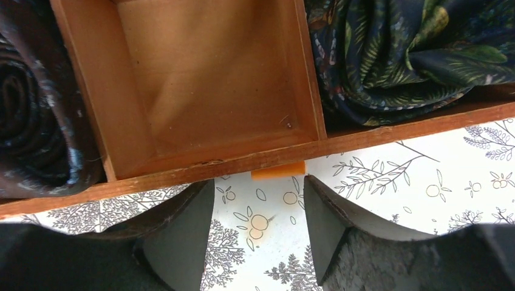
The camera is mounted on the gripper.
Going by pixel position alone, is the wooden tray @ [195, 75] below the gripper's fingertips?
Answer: No.
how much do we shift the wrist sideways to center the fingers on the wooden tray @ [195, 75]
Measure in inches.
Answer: 1.3 in to the left.
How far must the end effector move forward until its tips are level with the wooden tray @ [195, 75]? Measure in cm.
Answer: 3.7 cm.
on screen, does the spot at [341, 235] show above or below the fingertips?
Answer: Below.
